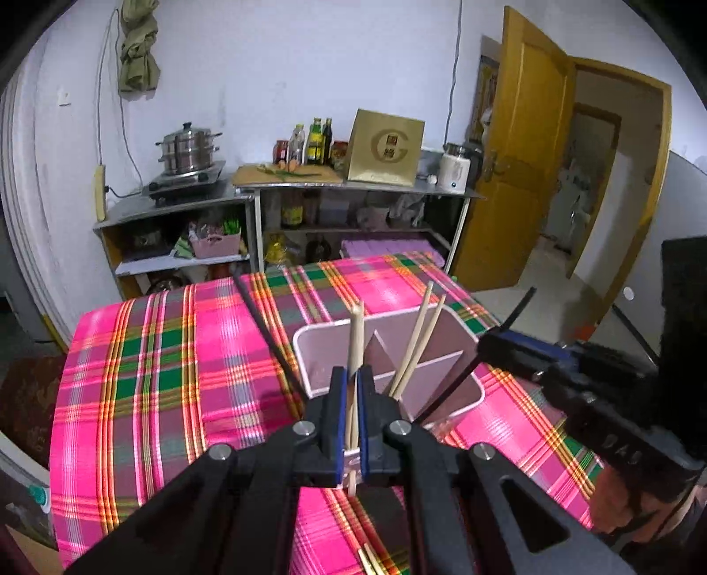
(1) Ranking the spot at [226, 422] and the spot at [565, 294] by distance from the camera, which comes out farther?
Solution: The spot at [565, 294]
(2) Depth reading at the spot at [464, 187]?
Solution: 115.8cm
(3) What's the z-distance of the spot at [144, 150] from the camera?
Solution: 94.7cm
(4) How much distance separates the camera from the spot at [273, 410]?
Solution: 29.0cm
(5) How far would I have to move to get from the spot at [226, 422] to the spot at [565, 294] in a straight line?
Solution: 285.3cm
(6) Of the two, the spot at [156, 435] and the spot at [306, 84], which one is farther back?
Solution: The spot at [306, 84]
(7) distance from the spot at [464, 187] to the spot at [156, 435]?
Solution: 141.5cm
